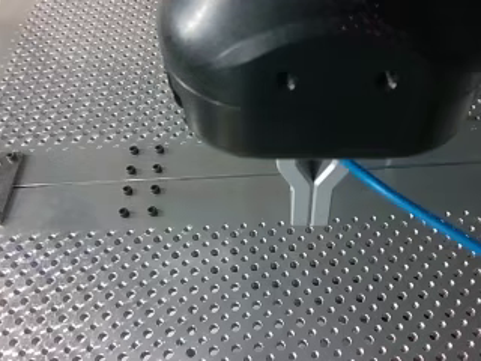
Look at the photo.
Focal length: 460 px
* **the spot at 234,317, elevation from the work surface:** 0.0 centimetres
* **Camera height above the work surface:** 41.4 centimetres
